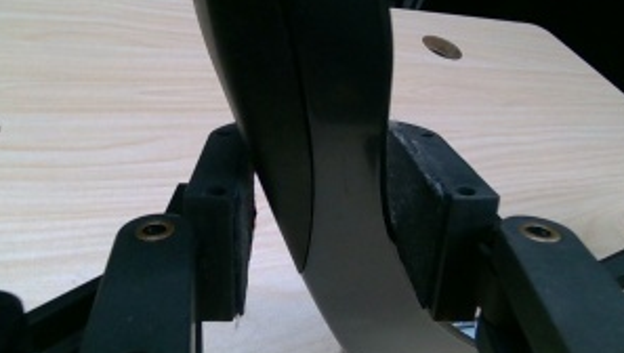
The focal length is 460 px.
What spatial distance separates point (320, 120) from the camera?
8.2cm

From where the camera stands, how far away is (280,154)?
8.7 cm

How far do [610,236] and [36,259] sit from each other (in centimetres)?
41.6

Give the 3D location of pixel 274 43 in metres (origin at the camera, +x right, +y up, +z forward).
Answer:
(-0.006, 0.022, 0.073)

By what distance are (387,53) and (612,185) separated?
0.451m

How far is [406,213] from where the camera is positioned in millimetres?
95

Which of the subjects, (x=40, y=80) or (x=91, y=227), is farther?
(x=40, y=80)

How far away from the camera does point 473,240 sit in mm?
82

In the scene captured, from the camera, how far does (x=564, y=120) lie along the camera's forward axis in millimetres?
502

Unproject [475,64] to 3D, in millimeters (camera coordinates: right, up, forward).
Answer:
(190, 131, 535)

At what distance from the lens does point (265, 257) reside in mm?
268

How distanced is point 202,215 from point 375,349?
82 mm

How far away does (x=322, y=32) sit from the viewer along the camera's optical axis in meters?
0.072

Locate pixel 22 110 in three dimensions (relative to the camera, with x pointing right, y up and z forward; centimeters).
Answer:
(-18.9, 4.3, 28.5)

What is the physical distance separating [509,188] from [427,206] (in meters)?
0.335

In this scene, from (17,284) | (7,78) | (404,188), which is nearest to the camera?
(404,188)

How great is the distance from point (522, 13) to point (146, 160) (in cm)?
141.9

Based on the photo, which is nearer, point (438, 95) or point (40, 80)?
point (40, 80)

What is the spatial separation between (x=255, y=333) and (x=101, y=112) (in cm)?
18.4

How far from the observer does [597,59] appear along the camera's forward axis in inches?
47.26

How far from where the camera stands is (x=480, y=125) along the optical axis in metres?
0.444

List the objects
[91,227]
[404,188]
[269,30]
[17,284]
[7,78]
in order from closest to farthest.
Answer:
[269,30]
[404,188]
[17,284]
[91,227]
[7,78]

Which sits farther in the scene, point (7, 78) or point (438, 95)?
point (438, 95)
